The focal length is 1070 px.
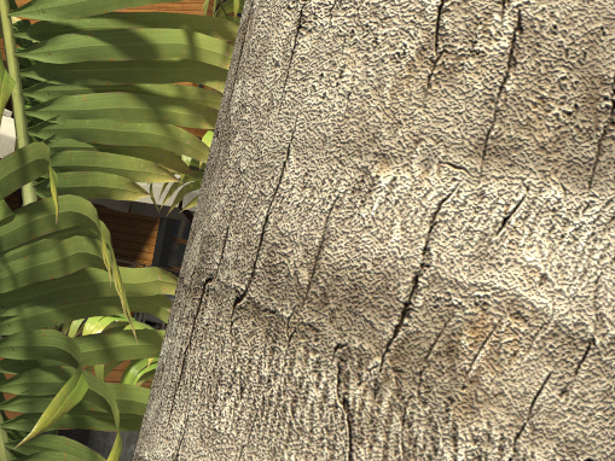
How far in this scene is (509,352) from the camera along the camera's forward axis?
54 cm

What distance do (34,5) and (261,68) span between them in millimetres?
1480

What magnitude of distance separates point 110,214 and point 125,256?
73cm

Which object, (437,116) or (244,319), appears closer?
(437,116)

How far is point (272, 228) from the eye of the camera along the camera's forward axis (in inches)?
23.8

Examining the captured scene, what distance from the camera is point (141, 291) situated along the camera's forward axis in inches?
74.5

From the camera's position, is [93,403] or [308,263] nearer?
[308,263]

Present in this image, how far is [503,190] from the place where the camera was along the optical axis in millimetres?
552

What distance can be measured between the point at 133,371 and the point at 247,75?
3567 mm

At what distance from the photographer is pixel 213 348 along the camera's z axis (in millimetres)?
619

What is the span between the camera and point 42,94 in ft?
6.76

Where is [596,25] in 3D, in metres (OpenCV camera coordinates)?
(0.15, -0.11, 0.56)

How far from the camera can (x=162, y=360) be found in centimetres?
69

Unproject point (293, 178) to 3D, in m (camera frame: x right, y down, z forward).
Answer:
(-0.01, -0.03, 0.60)

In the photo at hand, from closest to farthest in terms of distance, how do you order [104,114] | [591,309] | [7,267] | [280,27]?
[591,309] → [280,27] → [7,267] → [104,114]

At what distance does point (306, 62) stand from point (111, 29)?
153 centimetres

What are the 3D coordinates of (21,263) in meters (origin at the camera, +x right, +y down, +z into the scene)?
(-0.52, 0.06, 1.93)

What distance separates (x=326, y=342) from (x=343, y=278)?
1.4 inches

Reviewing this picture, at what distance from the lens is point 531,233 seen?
547 mm

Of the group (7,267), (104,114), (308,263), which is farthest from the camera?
(104,114)

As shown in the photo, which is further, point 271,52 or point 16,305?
point 16,305

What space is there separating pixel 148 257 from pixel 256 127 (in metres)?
15.5

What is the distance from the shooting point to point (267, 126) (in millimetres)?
629
